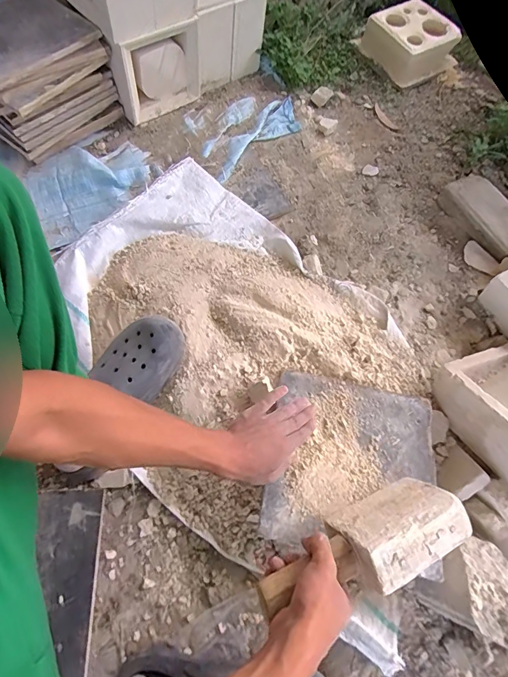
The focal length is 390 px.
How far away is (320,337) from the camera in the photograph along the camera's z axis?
69.6 cm

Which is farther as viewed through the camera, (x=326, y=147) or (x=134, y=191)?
(x=326, y=147)

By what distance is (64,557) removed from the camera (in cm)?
49.7

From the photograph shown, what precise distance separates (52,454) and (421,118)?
1.183 m

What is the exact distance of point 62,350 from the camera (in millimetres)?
387

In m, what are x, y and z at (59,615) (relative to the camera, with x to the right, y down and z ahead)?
(-0.221, 0.306, 0.478)

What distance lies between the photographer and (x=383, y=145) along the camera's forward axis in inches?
38.52

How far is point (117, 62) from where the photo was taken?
0.788 m

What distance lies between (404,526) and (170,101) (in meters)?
0.994

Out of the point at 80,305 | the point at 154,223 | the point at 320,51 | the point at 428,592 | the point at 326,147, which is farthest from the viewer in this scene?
the point at 320,51

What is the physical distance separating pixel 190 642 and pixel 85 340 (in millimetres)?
469

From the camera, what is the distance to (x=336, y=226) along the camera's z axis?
0.869 meters

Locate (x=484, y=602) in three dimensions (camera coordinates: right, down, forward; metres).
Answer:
(0.287, 0.324, 0.553)

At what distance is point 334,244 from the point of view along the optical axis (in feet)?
2.785

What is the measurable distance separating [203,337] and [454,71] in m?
1.166

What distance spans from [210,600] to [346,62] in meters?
1.338

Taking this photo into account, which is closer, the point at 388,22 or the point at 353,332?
the point at 353,332

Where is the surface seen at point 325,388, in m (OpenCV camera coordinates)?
(0.113, 0.076, 0.657)

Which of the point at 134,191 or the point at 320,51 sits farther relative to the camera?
the point at 320,51

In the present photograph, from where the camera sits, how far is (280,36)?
96.2 cm

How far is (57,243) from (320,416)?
61.0 centimetres

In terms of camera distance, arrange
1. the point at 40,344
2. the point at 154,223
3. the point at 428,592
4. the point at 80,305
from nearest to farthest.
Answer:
the point at 40,344, the point at 428,592, the point at 80,305, the point at 154,223

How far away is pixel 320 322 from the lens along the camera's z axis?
0.711 metres
